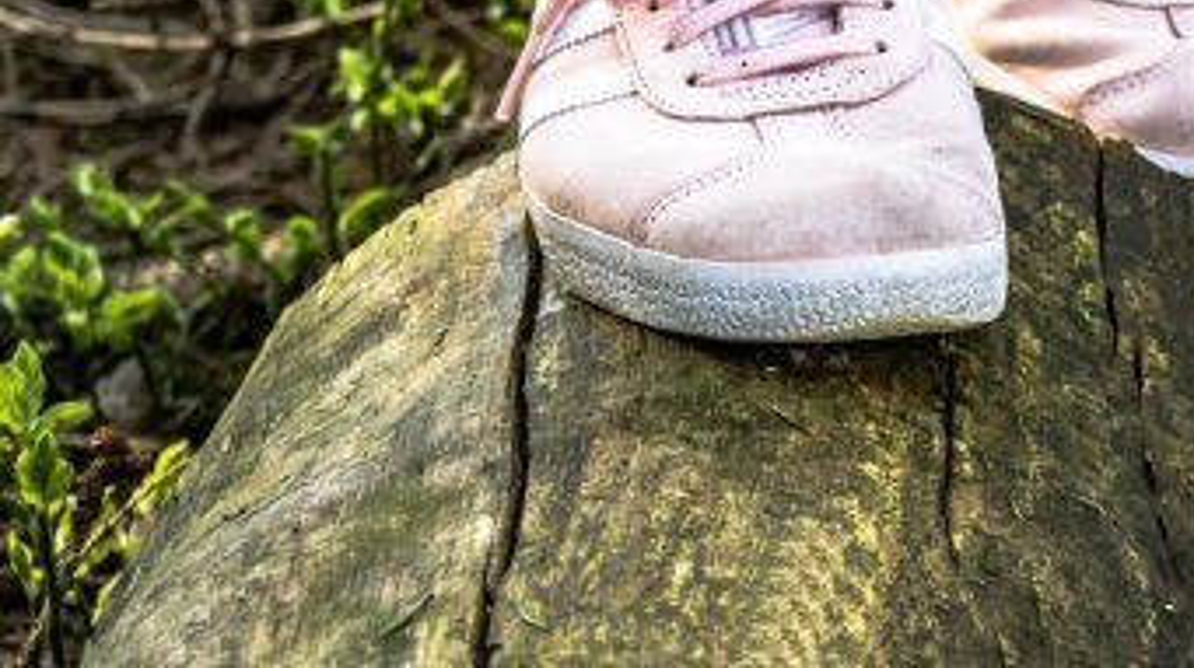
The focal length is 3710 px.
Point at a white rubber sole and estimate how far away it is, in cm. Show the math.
Pixel: (779, 288)
Edges: (554, 271), (1006, 299)
Size in the image = √((1006 - 554)² + (299 - 271)²) = 453 px
Real size ≈ 9.1 cm
Distance from the camera = focal length · real size / size in the image = 3710 · 9.1 / 453 = 74.5 cm
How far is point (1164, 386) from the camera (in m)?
0.769
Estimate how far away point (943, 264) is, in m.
0.749
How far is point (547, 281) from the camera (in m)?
0.787
